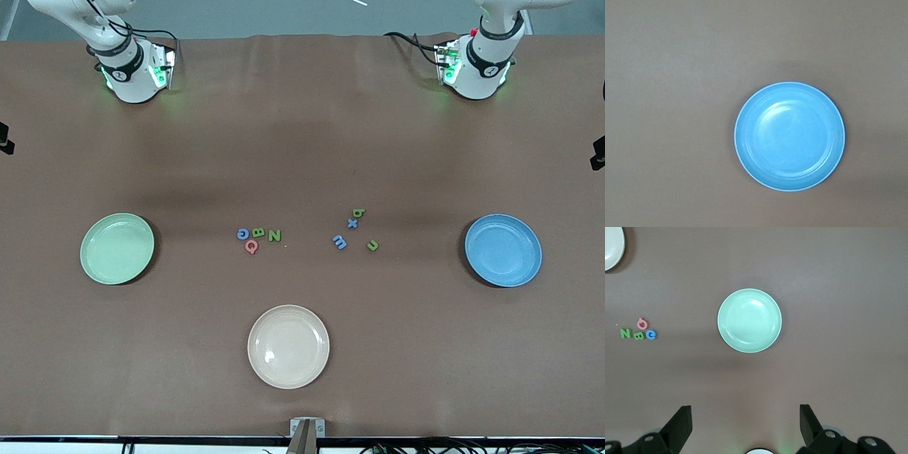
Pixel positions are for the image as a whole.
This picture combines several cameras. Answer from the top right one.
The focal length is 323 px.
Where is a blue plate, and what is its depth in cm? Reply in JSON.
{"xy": [789, 136], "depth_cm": 60.0}
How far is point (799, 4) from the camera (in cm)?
56.2
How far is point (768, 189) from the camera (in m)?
0.62
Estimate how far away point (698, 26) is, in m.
0.57
